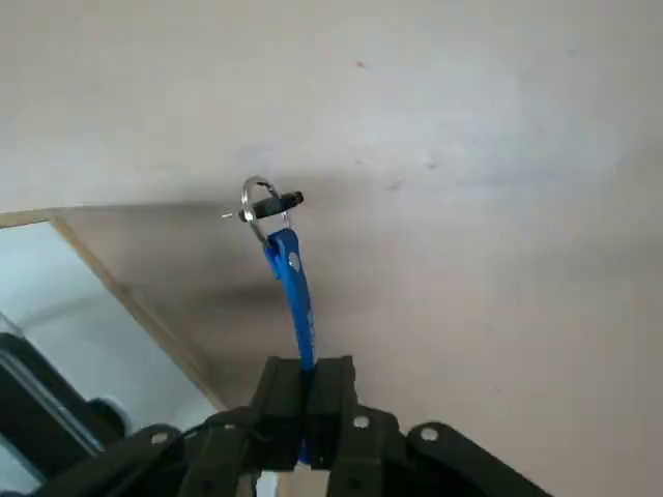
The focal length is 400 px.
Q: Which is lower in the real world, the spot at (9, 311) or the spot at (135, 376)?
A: The spot at (135, 376).
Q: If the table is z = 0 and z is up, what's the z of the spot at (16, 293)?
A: 9.4 cm.
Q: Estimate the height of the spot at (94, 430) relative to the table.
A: 14.7 cm.
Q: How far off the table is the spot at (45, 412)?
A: 15.3 cm.
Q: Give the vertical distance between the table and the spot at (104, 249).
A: 0.0 cm.
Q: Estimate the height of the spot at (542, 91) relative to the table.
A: 0.0 cm.
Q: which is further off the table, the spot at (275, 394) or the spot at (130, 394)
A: The spot at (275, 394).
